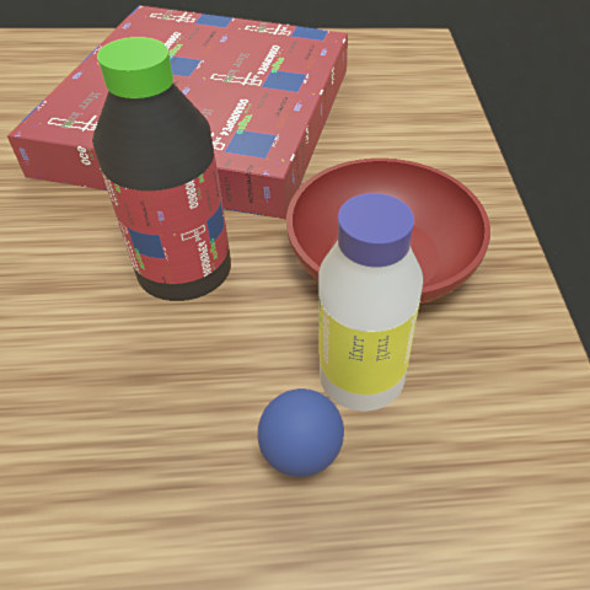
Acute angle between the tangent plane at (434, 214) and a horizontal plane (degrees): 38 degrees
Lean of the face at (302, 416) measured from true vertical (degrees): 81 degrees
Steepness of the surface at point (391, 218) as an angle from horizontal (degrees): 0 degrees
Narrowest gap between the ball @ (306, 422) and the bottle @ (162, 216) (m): 0.096 meters
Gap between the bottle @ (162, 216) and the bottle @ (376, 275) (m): 0.080 meters
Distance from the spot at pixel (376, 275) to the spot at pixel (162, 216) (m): 0.124 meters
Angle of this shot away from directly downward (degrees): 42 degrees
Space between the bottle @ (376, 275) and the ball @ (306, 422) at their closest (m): 0.012 meters
